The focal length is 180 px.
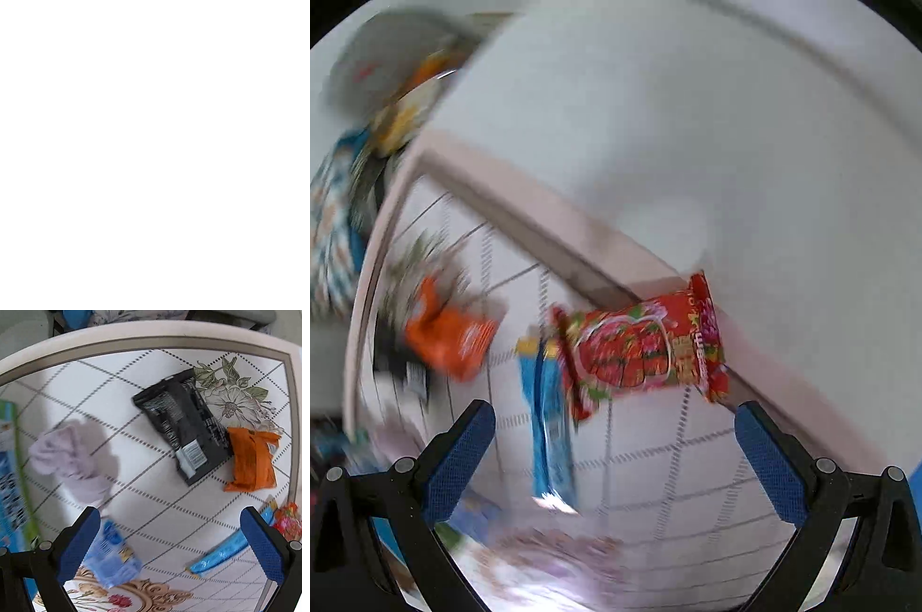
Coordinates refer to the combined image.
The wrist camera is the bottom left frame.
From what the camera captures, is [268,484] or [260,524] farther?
[268,484]

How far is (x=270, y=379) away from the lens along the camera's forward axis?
0.664 ft

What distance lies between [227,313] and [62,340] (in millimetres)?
637

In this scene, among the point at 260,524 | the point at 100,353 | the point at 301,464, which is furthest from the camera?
the point at 301,464

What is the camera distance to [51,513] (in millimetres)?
219

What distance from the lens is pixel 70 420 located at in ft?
0.65

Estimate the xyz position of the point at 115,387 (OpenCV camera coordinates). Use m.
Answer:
(-0.043, -0.086, 0.196)

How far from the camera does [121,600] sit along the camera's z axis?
260 millimetres

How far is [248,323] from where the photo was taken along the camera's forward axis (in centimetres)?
56.9

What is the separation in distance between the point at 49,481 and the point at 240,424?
0.876 feet

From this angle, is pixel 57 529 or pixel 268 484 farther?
pixel 57 529

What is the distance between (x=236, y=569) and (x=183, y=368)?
348mm

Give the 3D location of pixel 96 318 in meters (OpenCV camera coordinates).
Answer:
(-0.250, -0.590, 0.550)

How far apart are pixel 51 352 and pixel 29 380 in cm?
4.8

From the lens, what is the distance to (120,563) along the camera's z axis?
206 mm

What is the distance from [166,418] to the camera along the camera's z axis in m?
0.19

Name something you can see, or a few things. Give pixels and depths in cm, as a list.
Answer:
- tabletop (139, 422): 20.5 cm
- lilac cloth (72, 456): 16.5 cm

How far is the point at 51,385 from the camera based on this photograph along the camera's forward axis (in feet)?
0.62
